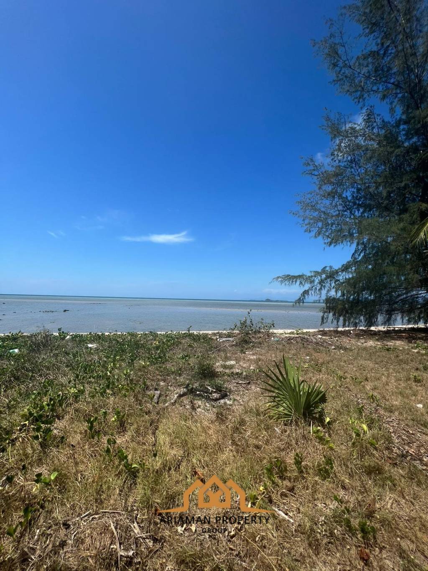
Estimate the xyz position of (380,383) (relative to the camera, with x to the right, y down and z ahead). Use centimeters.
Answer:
(339, 200, 479)

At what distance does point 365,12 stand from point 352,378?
16396 mm

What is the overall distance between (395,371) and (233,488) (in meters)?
5.54

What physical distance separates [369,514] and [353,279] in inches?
428

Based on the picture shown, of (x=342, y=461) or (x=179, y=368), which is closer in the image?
(x=342, y=461)

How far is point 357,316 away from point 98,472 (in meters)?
12.8

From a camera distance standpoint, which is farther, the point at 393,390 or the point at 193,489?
the point at 393,390

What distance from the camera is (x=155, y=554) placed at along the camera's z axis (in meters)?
1.60

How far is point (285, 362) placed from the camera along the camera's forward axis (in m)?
3.77

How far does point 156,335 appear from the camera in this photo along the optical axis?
31.4 ft

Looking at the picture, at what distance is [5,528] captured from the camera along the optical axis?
169 cm

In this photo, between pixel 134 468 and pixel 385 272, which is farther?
pixel 385 272

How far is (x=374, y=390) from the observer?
4.40 m

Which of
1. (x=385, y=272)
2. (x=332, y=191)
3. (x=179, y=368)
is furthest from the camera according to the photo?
(x=332, y=191)

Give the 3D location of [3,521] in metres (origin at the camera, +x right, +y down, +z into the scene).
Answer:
(-1.55, 1.74, 1.73)

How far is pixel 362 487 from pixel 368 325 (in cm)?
1206

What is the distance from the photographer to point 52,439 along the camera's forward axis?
8.84 feet

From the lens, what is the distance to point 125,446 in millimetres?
2670

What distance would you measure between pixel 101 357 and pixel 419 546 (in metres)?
6.03

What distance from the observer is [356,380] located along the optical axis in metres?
4.86

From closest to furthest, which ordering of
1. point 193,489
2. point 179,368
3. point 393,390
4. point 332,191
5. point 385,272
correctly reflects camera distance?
point 193,489
point 393,390
point 179,368
point 385,272
point 332,191

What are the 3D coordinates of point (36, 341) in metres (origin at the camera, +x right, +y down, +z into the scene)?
(-5.26, 1.66, 6.95)

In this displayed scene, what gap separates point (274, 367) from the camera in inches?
228
